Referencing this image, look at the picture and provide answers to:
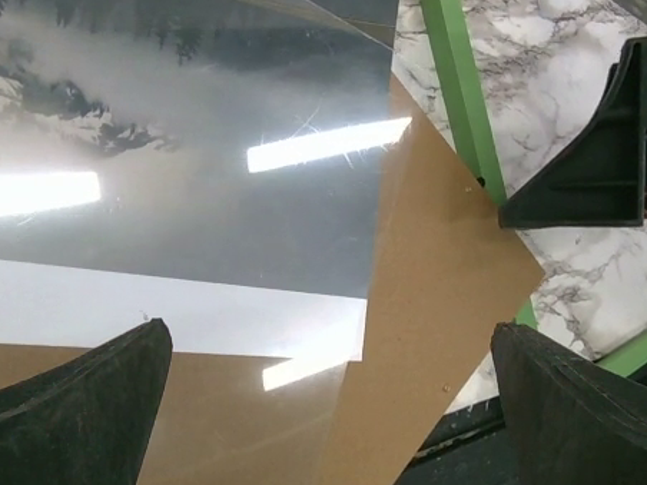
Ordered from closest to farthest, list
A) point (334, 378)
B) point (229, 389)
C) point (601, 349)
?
point (229, 389)
point (334, 378)
point (601, 349)

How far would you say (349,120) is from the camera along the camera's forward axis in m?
0.366

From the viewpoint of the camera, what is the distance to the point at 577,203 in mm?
322

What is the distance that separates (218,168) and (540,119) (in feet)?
0.954

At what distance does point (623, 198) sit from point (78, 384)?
0.998 feet

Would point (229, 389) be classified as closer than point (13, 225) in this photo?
No

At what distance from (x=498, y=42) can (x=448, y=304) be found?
0.219 meters

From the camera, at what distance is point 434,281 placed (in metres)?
0.389

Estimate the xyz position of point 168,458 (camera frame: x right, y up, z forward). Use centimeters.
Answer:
(-8.1, -11.3, 29.1)

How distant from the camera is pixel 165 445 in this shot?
11.47 inches

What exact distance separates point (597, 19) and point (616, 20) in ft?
0.106

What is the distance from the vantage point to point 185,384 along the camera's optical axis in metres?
0.300

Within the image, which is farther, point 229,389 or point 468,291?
point 468,291

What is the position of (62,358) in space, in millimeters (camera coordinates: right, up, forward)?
(-125, -56, 273)

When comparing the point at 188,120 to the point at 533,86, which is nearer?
the point at 188,120

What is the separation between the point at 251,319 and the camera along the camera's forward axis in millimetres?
321

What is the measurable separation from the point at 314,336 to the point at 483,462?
17.8 centimetres

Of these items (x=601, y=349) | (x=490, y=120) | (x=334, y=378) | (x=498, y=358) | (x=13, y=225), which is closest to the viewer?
(x=498, y=358)

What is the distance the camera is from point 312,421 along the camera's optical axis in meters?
0.333

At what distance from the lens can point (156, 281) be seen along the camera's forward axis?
29.8 centimetres

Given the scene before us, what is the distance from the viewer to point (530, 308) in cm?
43.2

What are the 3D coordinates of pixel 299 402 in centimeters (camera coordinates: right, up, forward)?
(-1.4, -9.5, 33.1)

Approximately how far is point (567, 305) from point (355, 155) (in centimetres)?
24.0
